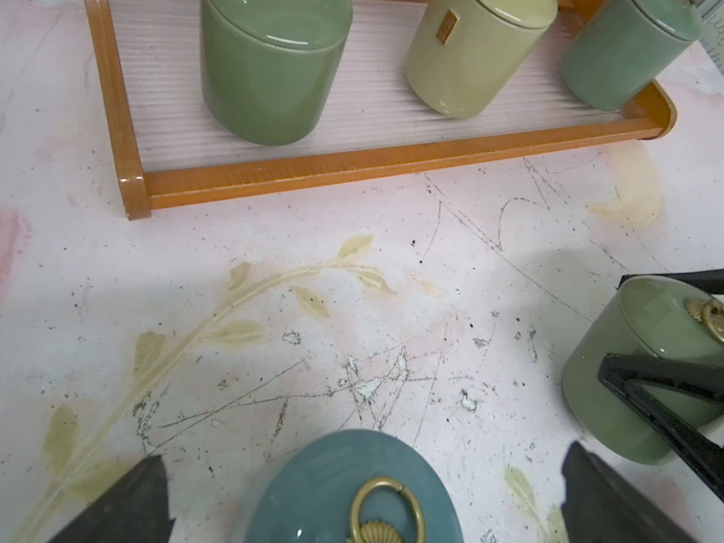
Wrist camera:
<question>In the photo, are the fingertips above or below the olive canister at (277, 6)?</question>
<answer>below</answer>
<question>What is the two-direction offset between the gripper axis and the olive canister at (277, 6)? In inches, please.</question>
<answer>left by 1.7 inches and up by 3.7 inches</answer>
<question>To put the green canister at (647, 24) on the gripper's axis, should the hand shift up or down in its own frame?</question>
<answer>up</answer>
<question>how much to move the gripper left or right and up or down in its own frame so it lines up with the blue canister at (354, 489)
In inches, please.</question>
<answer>left by 0.2 inches and down by 1.3 inches</answer>
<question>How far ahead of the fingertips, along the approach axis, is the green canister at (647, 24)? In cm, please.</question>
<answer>approx. 31.3 centimetres</answer>
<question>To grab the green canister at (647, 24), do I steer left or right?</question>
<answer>right</answer>
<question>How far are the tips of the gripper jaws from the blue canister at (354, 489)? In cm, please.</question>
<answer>approx. 3.8 centimetres</answer>
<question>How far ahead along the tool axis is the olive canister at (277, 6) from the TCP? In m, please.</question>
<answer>approx. 0.153 metres</answer>
